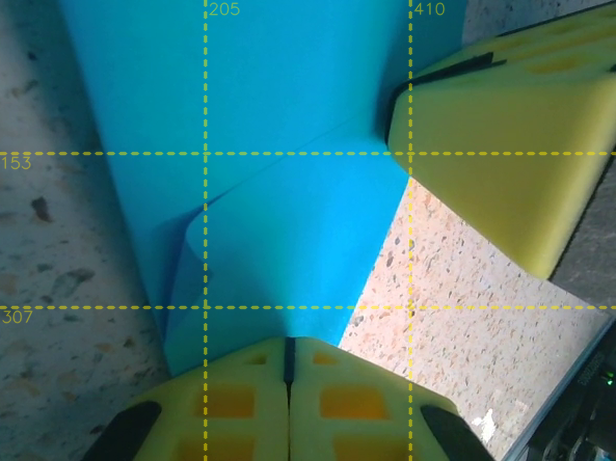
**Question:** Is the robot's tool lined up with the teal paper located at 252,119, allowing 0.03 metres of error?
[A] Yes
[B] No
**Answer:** B

